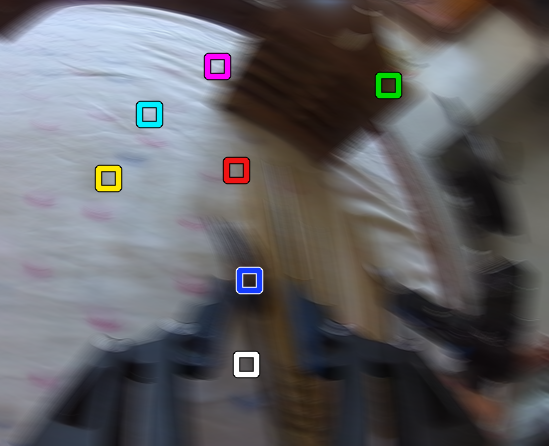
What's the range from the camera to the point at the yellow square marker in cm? About 11 centimeters.
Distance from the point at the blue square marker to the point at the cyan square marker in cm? About 14 centimeters.
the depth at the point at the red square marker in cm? About 17 centimeters.
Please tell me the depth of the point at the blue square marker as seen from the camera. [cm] About 13 centimeters.
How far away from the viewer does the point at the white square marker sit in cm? About 11 centimeters.
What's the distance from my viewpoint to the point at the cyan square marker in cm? About 15 centimeters.
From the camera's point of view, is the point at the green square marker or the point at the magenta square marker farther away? The point at the magenta square marker.
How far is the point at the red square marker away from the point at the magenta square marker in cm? About 18 centimeters.
